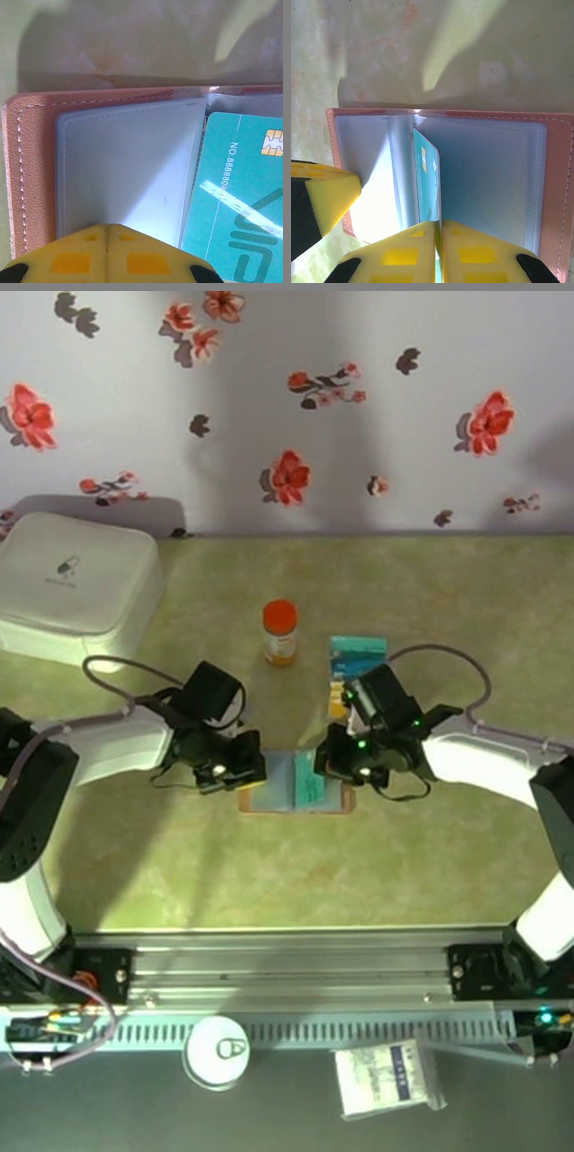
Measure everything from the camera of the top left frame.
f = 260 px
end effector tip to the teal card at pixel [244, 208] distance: 0.063 m.
